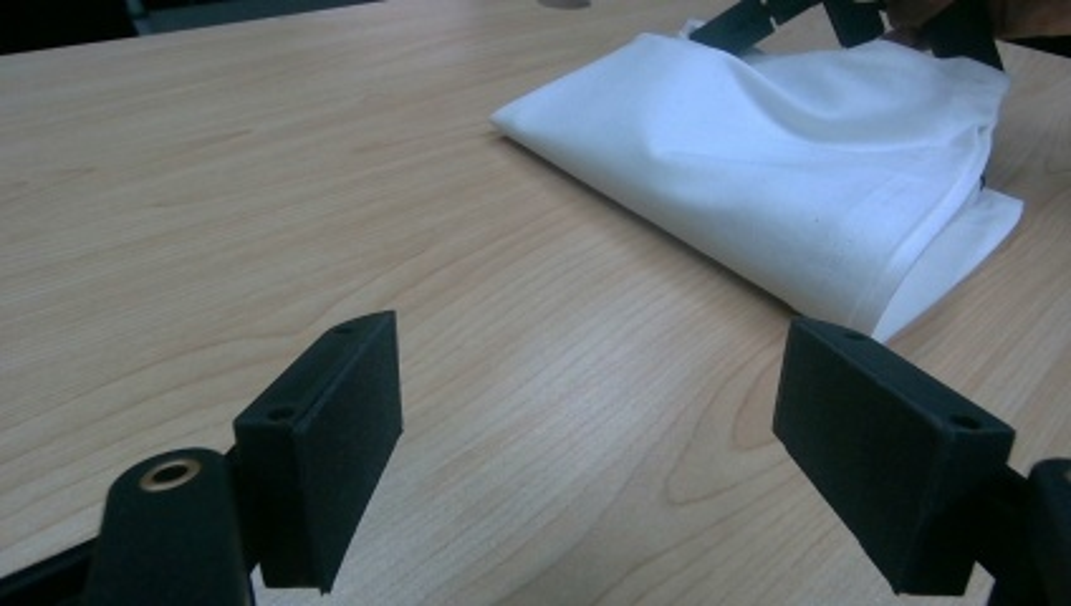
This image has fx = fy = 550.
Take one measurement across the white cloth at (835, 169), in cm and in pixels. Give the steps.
Physical size ≈ 21.7 cm
Edge pixels: (560, 78), (1010, 228)
Apparent size = sqrt((1010 - 560)^2 + (228 - 78)^2) = 474 px
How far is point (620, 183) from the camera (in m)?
0.236
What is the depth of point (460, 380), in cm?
17.2
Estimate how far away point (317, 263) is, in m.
0.210
